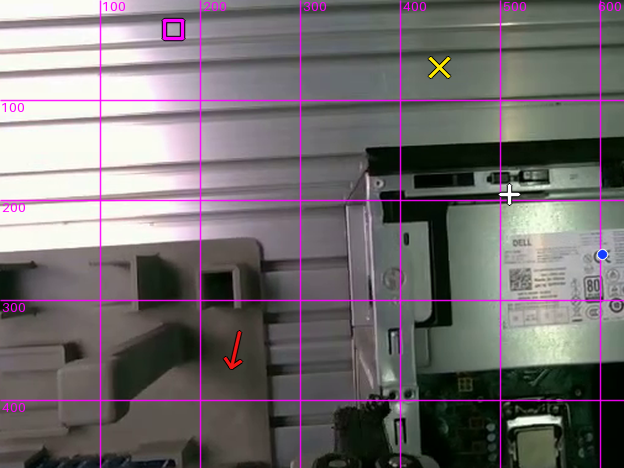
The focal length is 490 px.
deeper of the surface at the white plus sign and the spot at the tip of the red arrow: spot at the tip of the red arrow
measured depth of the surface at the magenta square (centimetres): 38.5
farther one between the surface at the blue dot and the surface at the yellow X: surface at the yellow X
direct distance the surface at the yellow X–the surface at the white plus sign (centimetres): 20.0
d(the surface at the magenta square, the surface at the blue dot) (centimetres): 33.8
